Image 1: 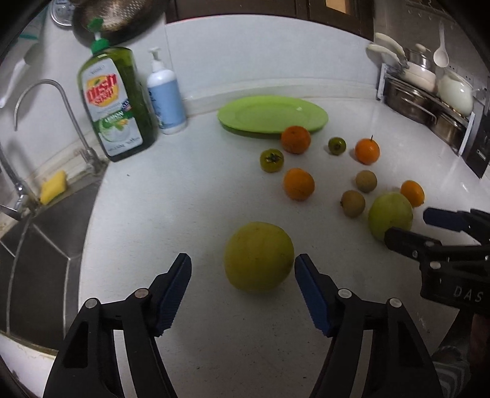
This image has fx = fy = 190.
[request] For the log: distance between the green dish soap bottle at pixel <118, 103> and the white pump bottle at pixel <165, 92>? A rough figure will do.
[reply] roughly 0.09 meters
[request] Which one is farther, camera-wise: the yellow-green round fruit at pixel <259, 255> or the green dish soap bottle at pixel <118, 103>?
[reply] The more distant is the green dish soap bottle.
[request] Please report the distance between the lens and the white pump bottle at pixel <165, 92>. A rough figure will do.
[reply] That's 0.28 meters.
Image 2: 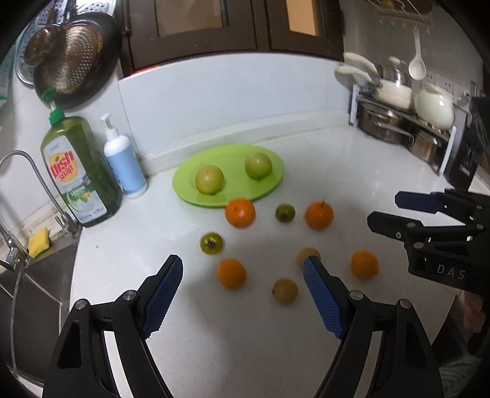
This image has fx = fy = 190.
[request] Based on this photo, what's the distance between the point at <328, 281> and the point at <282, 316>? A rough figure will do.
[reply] ~0.12 meters
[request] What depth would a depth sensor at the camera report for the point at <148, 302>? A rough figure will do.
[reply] Looks like 0.07 meters.
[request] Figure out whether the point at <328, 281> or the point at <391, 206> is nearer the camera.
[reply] The point at <328, 281> is the nearer one.
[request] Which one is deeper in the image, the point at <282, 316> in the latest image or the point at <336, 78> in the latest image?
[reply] The point at <336, 78> in the latest image is the farther one.
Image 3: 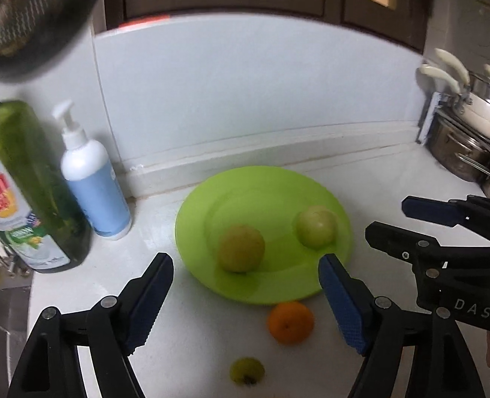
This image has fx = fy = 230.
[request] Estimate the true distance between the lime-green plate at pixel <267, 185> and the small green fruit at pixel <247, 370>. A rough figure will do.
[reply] 0.25 meters or so.
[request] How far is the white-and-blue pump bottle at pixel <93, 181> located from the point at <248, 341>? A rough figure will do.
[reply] Roughly 0.23 meters in a straight line.
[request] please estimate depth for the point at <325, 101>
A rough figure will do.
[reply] The point at <325, 101> sits about 0.36 meters away.
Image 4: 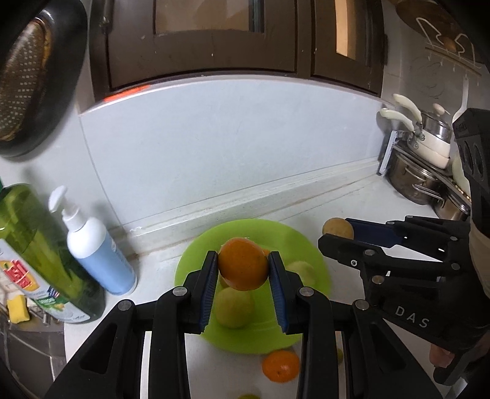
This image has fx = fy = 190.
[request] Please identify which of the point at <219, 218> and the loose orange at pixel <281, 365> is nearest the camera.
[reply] The loose orange at pixel <281, 365> is closest.
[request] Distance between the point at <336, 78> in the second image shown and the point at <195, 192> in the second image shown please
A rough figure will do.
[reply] About 0.59 meters.
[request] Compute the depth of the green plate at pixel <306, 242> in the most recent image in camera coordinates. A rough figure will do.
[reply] Somewhere near 0.29 meters.
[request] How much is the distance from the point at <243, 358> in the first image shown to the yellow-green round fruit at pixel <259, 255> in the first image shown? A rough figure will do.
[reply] Around 0.08 meters, point to point.
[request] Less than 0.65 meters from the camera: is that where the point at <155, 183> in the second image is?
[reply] Yep.
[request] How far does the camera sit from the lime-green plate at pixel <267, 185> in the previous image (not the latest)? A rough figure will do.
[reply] Looks like 0.34 meters.
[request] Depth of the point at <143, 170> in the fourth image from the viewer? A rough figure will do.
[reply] Somewhere near 0.23 meters.
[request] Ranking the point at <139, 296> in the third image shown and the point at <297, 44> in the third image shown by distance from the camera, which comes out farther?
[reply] Looks like the point at <297, 44> in the third image shown.
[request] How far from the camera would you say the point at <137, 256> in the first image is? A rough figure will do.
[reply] The depth is 0.16 meters.
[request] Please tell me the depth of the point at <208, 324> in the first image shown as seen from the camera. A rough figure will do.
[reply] Approximately 0.12 meters.
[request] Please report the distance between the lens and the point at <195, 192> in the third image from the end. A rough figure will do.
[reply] Somewhere near 0.33 meters.
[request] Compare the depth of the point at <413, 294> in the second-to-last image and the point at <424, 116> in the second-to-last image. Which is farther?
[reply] the point at <424, 116> in the second-to-last image
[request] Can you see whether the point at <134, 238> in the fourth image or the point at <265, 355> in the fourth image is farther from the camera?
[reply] The point at <134, 238> in the fourth image is further away.
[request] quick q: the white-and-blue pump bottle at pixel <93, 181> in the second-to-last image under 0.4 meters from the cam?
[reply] Yep.
